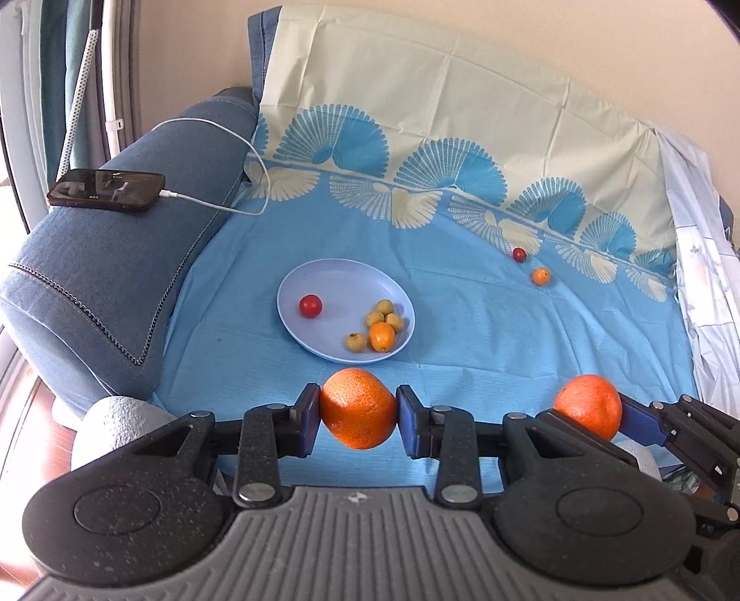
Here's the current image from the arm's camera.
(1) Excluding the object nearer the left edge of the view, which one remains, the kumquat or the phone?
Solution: the kumquat
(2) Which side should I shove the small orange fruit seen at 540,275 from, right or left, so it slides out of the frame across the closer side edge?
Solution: left
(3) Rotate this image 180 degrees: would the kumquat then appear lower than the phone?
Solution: no
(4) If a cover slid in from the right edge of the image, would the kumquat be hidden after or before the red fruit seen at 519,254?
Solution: after
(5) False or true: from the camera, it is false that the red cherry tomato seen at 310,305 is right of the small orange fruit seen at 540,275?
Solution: true
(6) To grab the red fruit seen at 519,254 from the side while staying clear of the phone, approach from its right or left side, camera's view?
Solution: right
